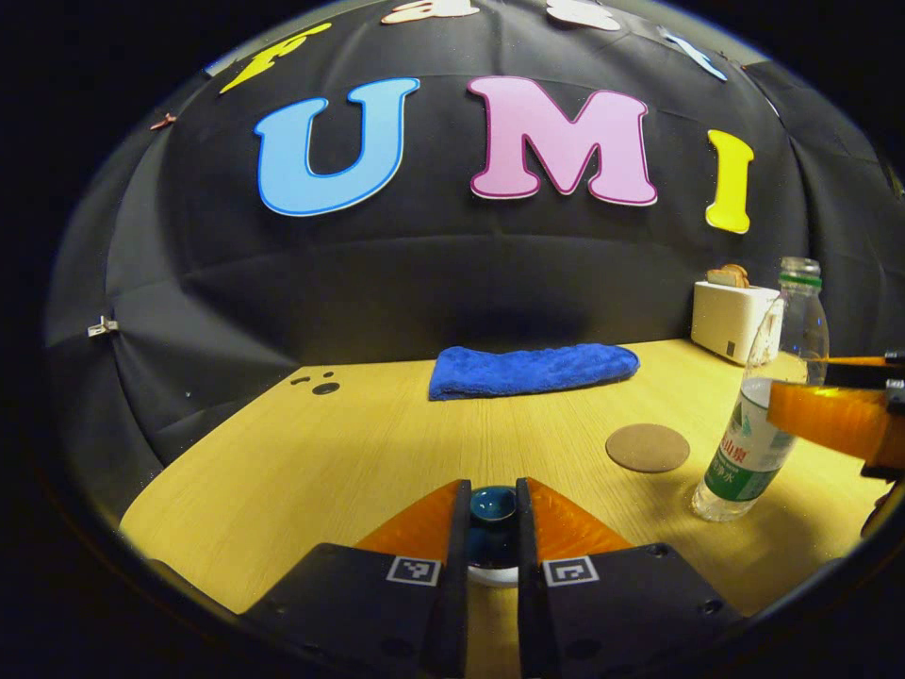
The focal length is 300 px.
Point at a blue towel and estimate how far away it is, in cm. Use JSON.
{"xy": [475, 373], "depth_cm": 47.9}
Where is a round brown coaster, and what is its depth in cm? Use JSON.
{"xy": [648, 446], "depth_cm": 26.3}
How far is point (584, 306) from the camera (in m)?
0.546
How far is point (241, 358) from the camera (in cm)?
52.0
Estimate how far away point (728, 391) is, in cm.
34.3
